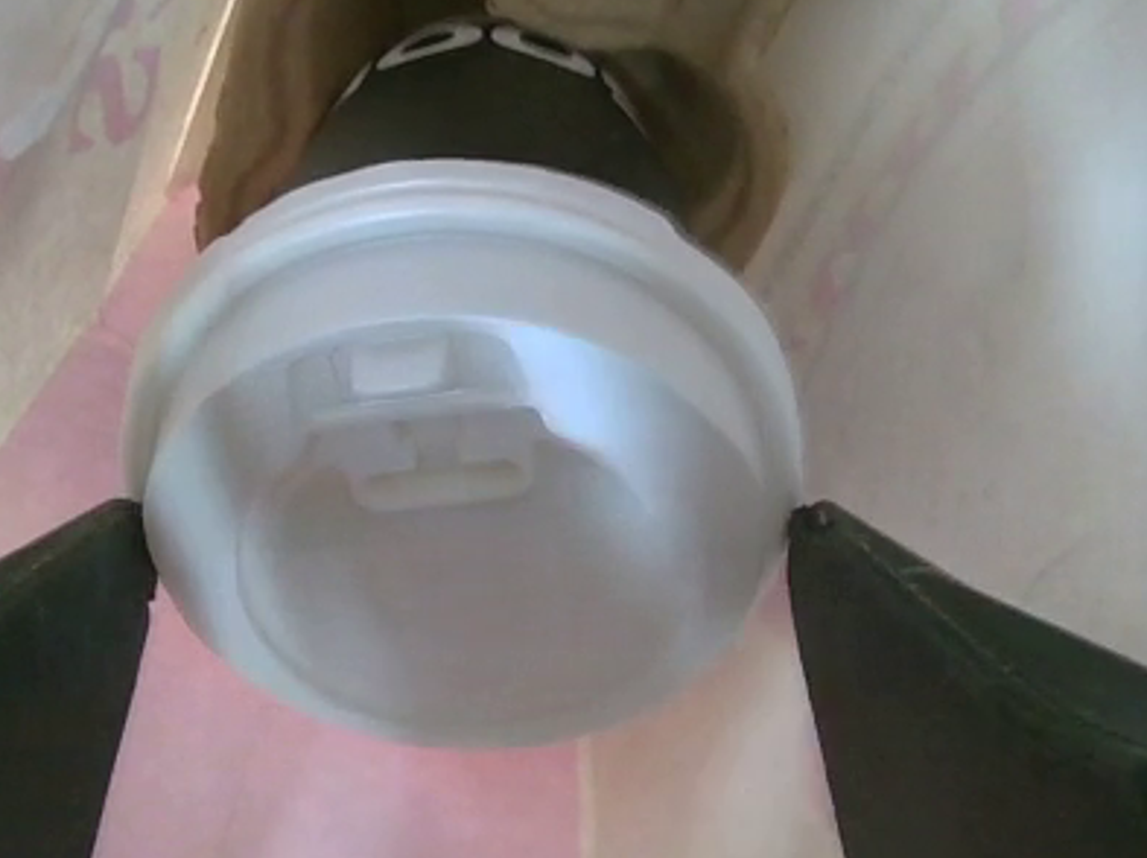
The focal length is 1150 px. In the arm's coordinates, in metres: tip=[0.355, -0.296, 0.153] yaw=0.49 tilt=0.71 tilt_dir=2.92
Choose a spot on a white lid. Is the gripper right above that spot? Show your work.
White lid: pixel (462, 453)
Spot straight below the gripper: (469, 531)
Gap right in the image ≈ 0.004 m
Gap up in the image ≈ 0.016 m
Image right, in the arm's axes = (cos(yaw), sin(yaw)) = (cos(0.49), sin(0.49)) = (0.882, 0.471)
Image up, in the arm's axes = (-sin(yaw), cos(yaw)) = (-0.471, 0.882)
Move = gap right · image right + gap up · image up = 0.004 · (0.882, 0.471) + 0.016 · (-0.471, 0.882) = (-0.004, 0.016) m
Goal = tip + move = (0.355, -0.296) + (-0.004, 0.016) = (0.351, -0.280) m
Distance to move = √((-0.004)² + 0.016²) = 0.016 m
Lined up (within 0.02 m)? 0.016 < 0.02, so yes
